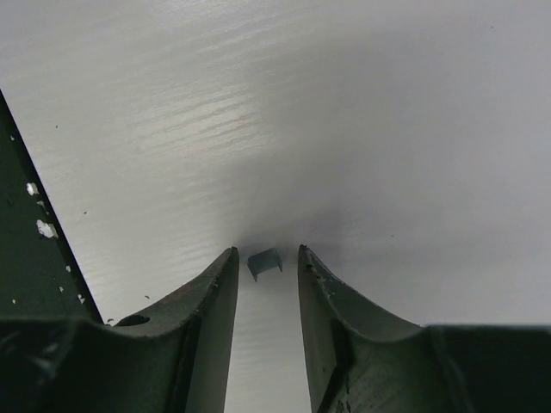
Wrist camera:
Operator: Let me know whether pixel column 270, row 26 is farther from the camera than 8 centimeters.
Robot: yes
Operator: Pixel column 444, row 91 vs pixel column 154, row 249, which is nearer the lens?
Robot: pixel column 444, row 91
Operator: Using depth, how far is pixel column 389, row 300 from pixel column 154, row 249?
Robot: 11.1 centimeters
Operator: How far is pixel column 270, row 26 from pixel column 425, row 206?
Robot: 9.6 centimeters
